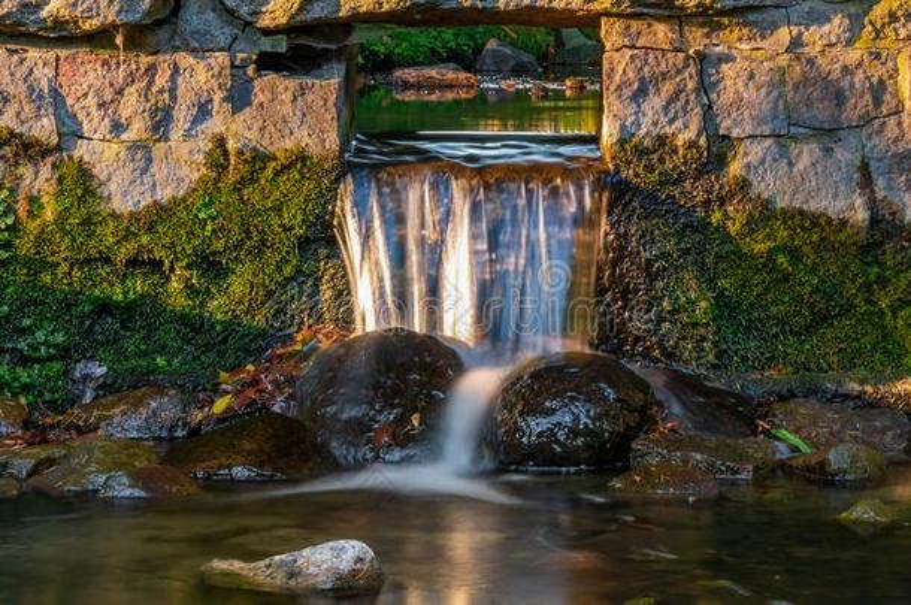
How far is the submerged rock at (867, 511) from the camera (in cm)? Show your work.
Endpoints: (839, 514), (897, 518)
Real size ≈ 26.1 cm
Apparent size = √((897 − 839)² + (518 − 514)²) = 58 px
Focal length ≈ 1630 px
Distance = focal length × real size / apparent size = 1630 × 26.1 / 58 = 733.5 cm
